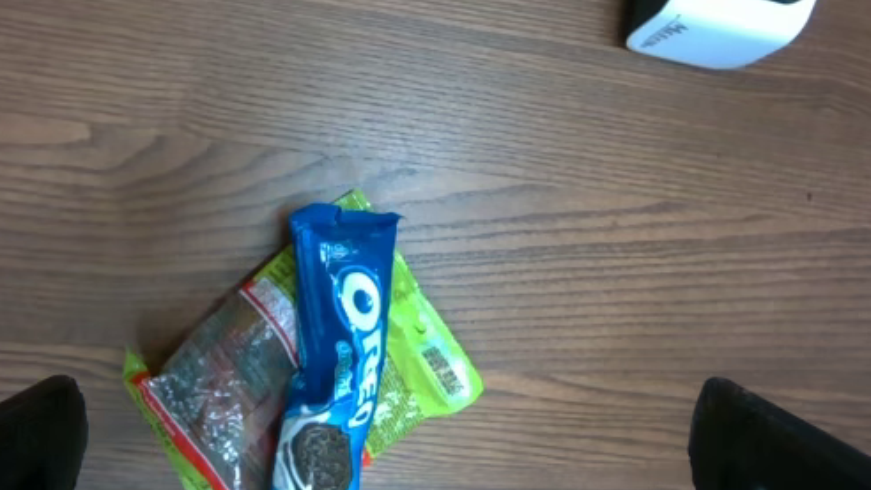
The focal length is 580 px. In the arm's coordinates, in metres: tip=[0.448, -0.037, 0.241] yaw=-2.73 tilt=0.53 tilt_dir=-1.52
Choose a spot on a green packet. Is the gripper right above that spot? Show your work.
Green packet: at (209, 405)
Where the gripper would land: (298, 286)
Gap right in the picture ≈ -0.043 m
Gap up in the picture ≈ -0.062 m
Picture right, in the arm's axes = (cos(yaw), sin(yaw)) = (cos(-2.73), sin(-2.73)) = (-0.916, -0.400)
Picture up, in the arm's axes = (-sin(yaw), cos(yaw)) = (0.400, -0.916)
Move = gap right · picture right + gap up · picture up = -0.043 · (-0.916, -0.400) + (-0.062) · (0.400, -0.916) = (0.015, 0.074) m
Target = tip + move = (0.448, -0.037) + (0.015, 0.074) = (0.463, 0.037) m
Length of the move = √(0.015² + 0.074²) = 0.076 m
Lined up (within 0.02 m)? 0.076 ≥ 0.02, so no
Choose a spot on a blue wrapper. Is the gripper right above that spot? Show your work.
Blue wrapper: at (344, 239)
Where the gripper would land: (298, 286)
Gap right in the picture ≈ 0.022 m
Gap up in the picture ≈ 0.023 m
Picture right, in the arm's axes = (cos(yaw), sin(yaw)) = (cos(-2.73), sin(-2.73)) = (-0.916, -0.400)
Picture up, in the arm's axes = (-sin(yaw), cos(yaw)) = (0.400, -0.916)
Move = gap right · picture right + gap up · picture up = 0.022 · (-0.916, -0.400) + 0.023 · (0.400, -0.916) = (-0.011, -0.030) m
Target = tip + move = (0.448, -0.037) + (-0.011, -0.030) = (0.437, -0.067) m
Length of the move = √((-0.011)² + (-0.030)²) = 0.032 m
Lined up (within 0.02 m)? 0.032 ≥ 0.02, so no
